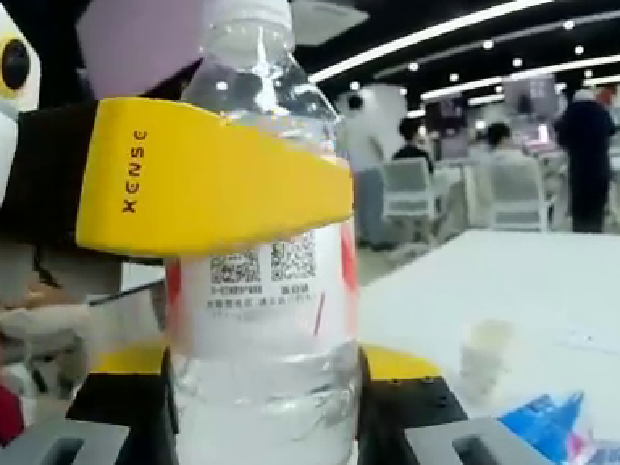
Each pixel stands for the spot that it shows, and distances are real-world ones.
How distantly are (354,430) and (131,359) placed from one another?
2.70 inches

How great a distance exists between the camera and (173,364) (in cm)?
8.3

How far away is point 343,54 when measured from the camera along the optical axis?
440.8 centimetres

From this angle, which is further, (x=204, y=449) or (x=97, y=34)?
(x=97, y=34)

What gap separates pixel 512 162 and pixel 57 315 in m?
2.764

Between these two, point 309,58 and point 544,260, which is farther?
point 309,58

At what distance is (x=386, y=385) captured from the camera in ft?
0.277

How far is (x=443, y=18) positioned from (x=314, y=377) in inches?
183.02

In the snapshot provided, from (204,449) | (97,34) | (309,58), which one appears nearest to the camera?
(204,449)

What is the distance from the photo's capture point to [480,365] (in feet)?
1.060

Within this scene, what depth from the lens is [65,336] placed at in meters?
1.146

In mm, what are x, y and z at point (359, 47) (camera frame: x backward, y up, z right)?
(-4262, 2545, 755)

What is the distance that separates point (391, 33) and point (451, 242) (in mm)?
3961

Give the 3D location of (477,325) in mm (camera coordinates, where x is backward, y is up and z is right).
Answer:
(-371, -115, 204)

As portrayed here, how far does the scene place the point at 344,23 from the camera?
3.075 metres

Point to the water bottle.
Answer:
(262, 301)

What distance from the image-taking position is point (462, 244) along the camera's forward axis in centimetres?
97.4

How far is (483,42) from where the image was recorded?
408.0cm
